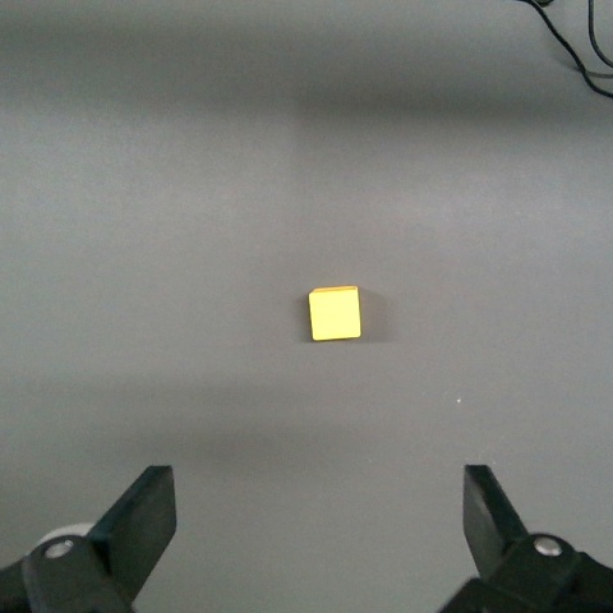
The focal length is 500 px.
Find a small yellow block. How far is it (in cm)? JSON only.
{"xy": [333, 305], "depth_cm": 51.1}
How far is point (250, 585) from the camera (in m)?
0.610
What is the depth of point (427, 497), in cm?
58.9
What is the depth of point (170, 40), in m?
0.535
